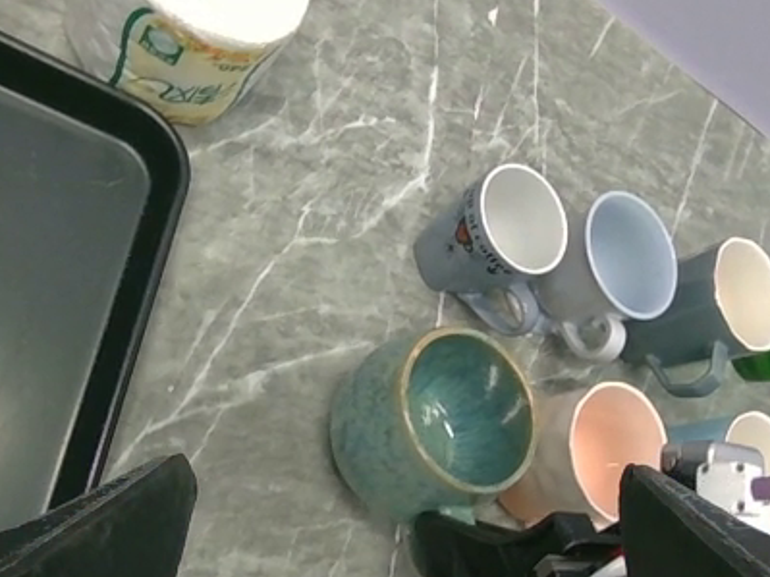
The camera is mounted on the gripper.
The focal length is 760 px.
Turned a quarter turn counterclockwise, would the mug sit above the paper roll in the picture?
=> Yes.
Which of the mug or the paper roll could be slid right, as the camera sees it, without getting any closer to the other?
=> The mug.
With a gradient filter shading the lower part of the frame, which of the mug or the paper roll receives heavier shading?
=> The mug.
